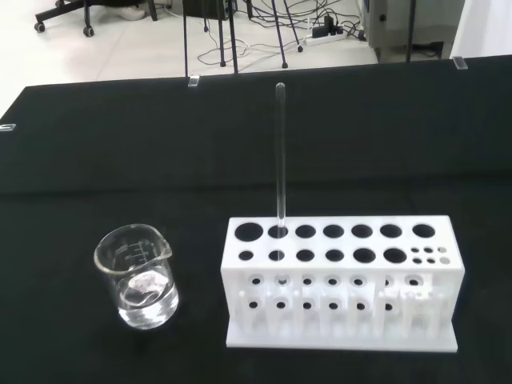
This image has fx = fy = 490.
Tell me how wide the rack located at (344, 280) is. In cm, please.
13.4 cm
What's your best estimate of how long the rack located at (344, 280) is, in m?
0.228 m
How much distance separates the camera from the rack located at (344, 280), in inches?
19.0 in
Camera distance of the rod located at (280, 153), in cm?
46.7 cm
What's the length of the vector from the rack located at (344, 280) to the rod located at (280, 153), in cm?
14.0 cm
